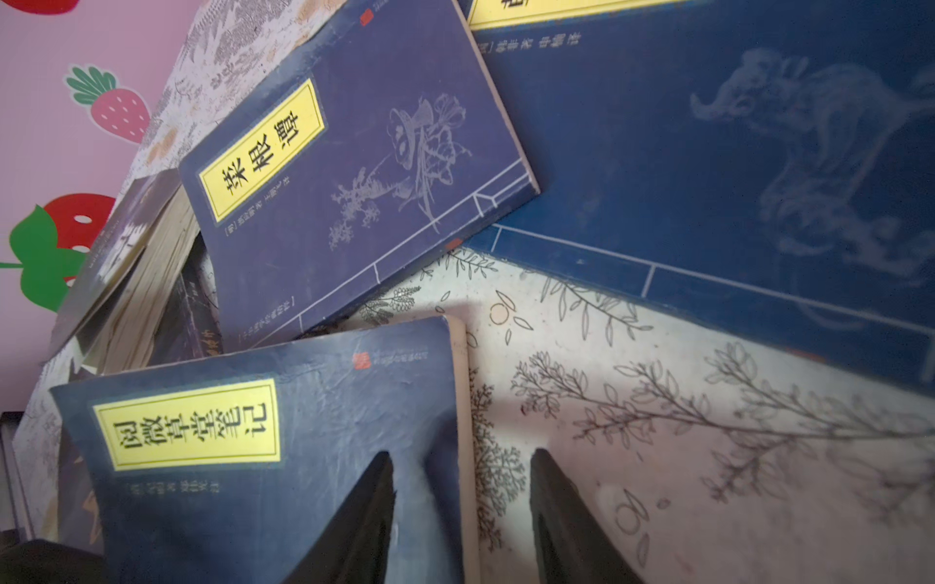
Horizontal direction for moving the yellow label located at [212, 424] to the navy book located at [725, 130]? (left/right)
right
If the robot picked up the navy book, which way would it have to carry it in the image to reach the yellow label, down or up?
down
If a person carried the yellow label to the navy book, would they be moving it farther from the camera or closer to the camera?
closer
